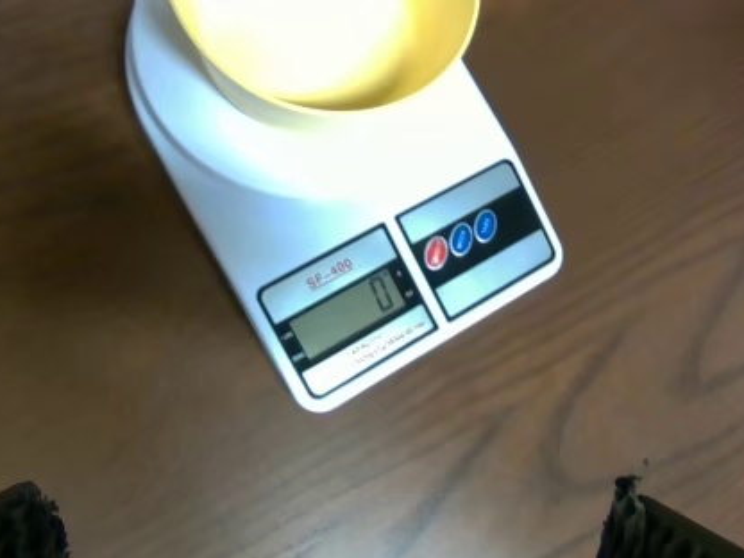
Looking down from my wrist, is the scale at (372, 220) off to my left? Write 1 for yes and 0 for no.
0

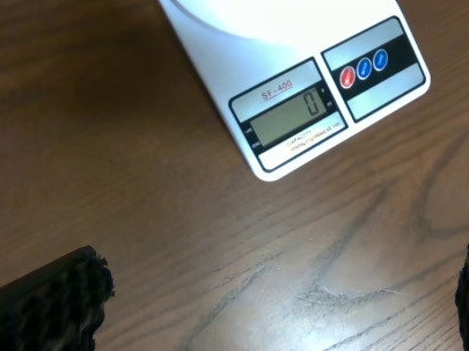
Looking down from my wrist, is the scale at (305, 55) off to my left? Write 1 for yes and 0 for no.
0

